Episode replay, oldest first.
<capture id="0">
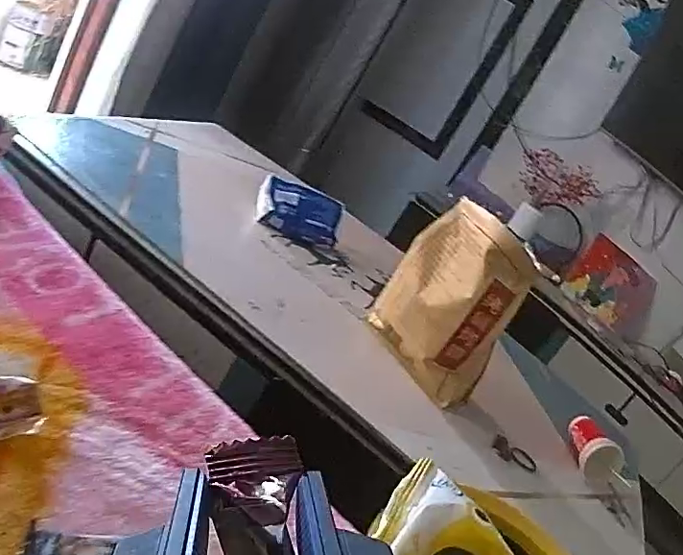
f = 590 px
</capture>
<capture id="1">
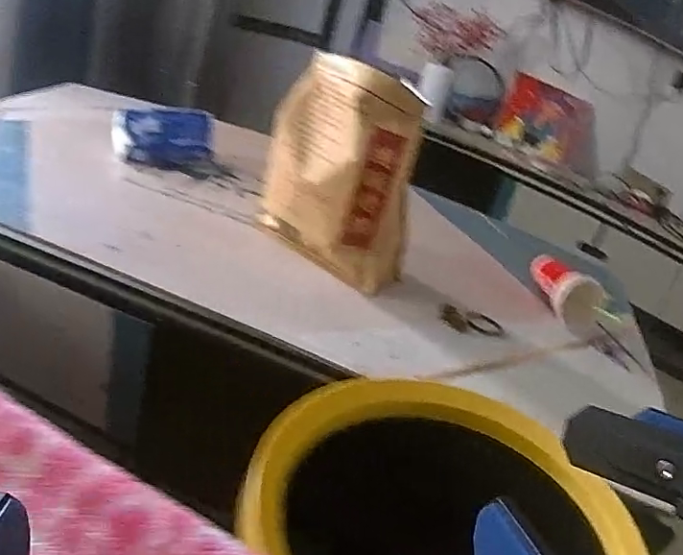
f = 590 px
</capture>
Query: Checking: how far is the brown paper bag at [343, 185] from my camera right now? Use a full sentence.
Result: The brown paper bag at [343, 185] appears at a camera distance of 66.6 cm.
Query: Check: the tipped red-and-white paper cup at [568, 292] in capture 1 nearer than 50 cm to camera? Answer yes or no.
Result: No
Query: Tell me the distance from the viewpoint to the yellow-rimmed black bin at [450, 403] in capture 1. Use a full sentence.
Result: The yellow-rimmed black bin at [450, 403] in capture 1 has a depth from the camera of 41.9 cm.
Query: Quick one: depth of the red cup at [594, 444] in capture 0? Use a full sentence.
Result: In camera coordinates, the red cup at [594, 444] in capture 0 has a depth of 89.4 cm.
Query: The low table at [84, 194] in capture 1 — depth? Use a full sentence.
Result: Relative to the camera, the low table at [84, 194] in capture 1 sits at a depth of 74.6 cm.
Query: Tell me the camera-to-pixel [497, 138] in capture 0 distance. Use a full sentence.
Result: Measured from the camera, pixel [497, 138] in capture 0 is 229.9 cm away.
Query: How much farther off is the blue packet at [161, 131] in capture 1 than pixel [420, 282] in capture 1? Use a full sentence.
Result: The blue packet at [161, 131] in capture 1 is more remote from the camera than pixel [420, 282] in capture 1 by 12.8 cm.
